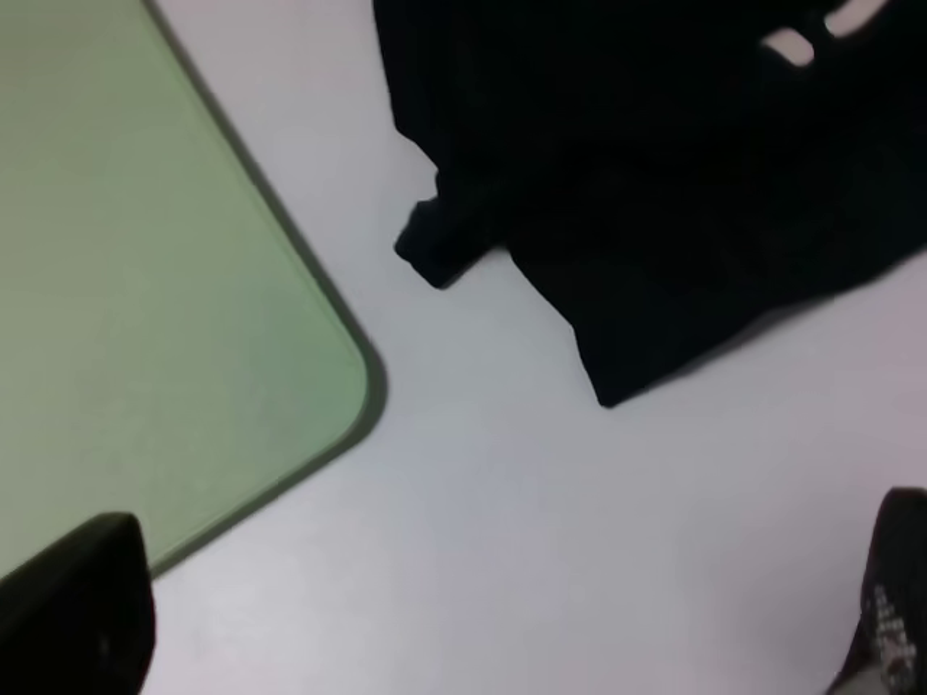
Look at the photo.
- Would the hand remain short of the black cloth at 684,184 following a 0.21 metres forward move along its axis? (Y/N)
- Y
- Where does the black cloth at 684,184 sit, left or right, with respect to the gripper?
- That's right.
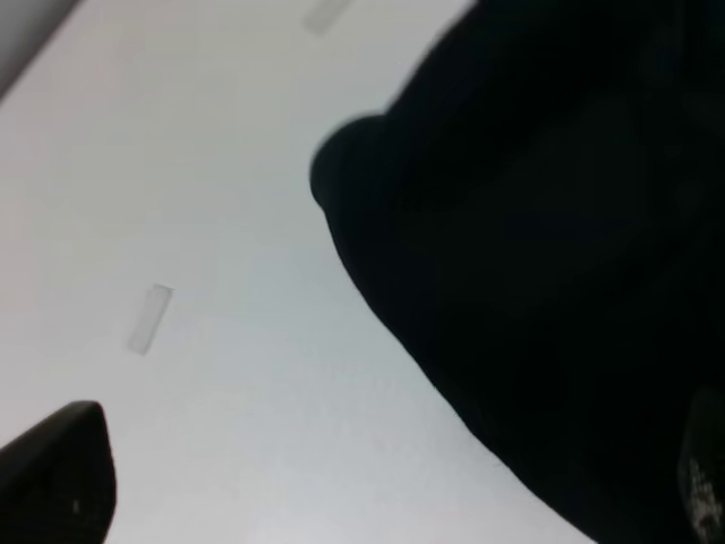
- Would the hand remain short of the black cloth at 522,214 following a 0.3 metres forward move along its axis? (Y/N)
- N
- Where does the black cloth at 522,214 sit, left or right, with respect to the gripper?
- That's right.
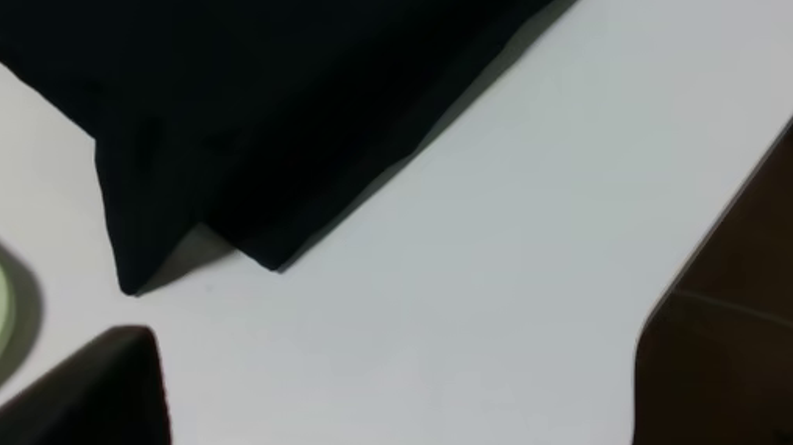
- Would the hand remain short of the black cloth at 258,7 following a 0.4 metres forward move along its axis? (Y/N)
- N
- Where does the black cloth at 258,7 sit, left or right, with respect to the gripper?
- That's left.
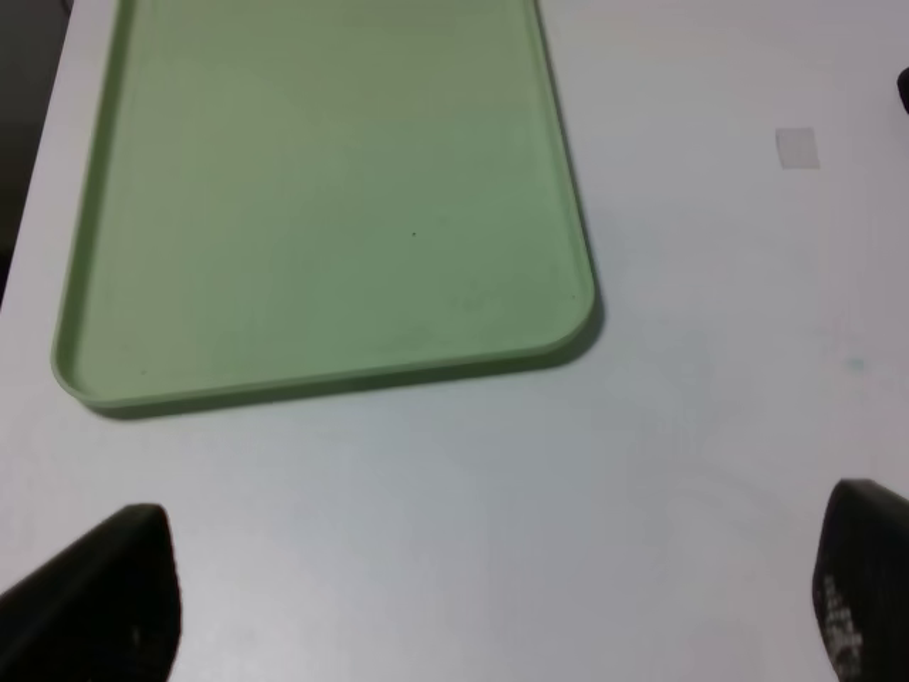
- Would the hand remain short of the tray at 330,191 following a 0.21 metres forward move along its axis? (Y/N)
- Y
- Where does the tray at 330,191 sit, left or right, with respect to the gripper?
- That's left.
